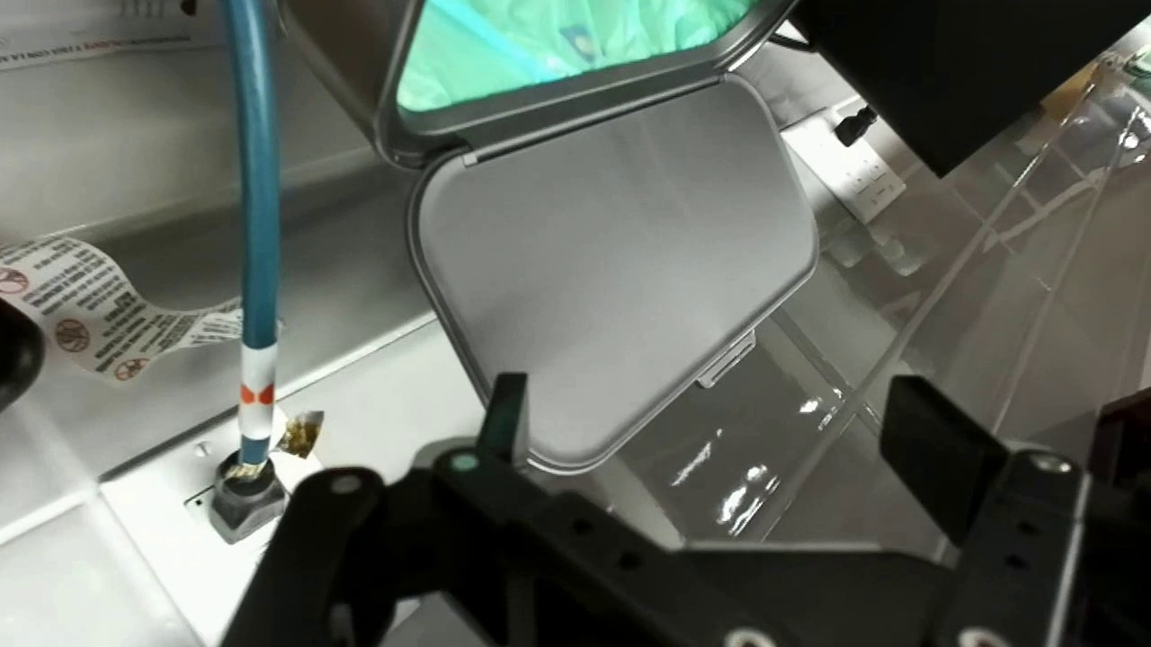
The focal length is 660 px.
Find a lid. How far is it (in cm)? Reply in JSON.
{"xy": [613, 239], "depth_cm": 25.0}
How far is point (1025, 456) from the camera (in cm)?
11.9
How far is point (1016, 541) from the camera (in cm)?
8.8
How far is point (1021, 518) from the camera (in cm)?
9.2
